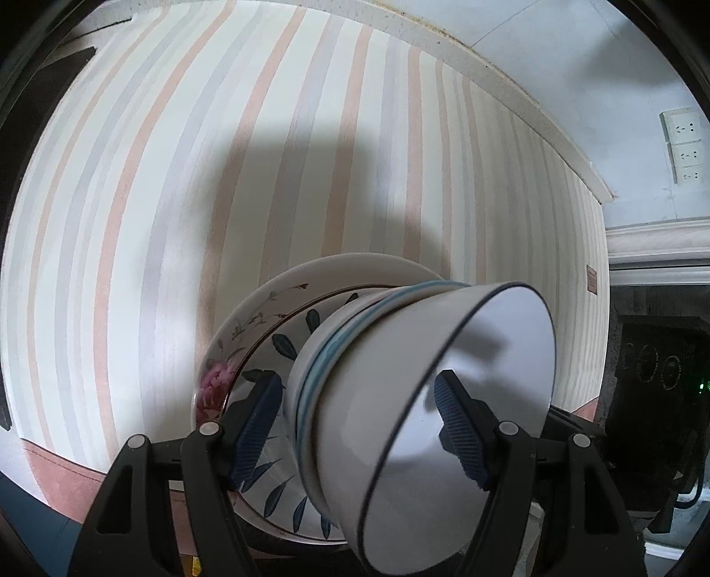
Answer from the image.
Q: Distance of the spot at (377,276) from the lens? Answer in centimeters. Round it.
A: 14 cm
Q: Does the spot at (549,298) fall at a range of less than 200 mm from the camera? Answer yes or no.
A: no
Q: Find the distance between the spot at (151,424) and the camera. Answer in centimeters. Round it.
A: 14 cm
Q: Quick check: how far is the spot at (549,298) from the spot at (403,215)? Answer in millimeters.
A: 243 mm
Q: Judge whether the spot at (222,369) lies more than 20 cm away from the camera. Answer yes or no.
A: no
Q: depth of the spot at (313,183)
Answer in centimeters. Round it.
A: 18 cm
